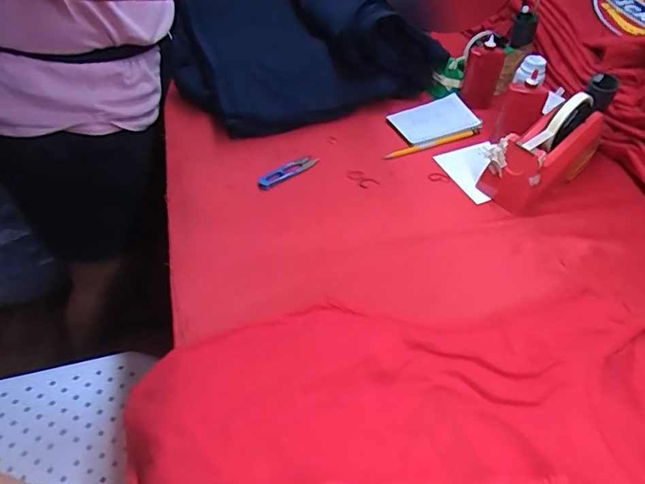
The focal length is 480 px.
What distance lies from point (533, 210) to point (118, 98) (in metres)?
0.619

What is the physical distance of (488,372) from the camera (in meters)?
0.482

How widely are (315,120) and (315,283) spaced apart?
33.8 cm

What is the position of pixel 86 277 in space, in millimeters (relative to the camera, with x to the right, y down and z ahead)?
(-466, 70, 944)

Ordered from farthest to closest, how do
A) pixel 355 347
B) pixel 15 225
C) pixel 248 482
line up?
pixel 15 225 > pixel 355 347 > pixel 248 482

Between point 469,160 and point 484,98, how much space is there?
159mm

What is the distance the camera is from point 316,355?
0.482m

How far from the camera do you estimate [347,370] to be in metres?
0.469

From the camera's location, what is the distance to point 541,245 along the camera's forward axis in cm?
62.6

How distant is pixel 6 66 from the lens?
602mm

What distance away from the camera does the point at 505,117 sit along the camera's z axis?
0.723m

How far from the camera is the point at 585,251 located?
0.619m

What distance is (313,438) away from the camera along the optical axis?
417mm

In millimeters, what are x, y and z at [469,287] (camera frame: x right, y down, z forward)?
(174, 55, 569)

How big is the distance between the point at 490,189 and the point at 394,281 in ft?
0.750

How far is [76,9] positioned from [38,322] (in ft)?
4.053

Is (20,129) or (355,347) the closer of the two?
(355,347)

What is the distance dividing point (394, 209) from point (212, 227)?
0.810ft

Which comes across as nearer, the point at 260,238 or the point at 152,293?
the point at 260,238

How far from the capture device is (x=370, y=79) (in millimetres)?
758

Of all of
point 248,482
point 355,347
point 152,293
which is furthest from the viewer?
point 152,293

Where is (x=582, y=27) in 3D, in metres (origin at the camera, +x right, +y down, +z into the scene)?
(0.436, -0.360, 0.802)

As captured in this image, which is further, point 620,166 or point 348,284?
point 620,166
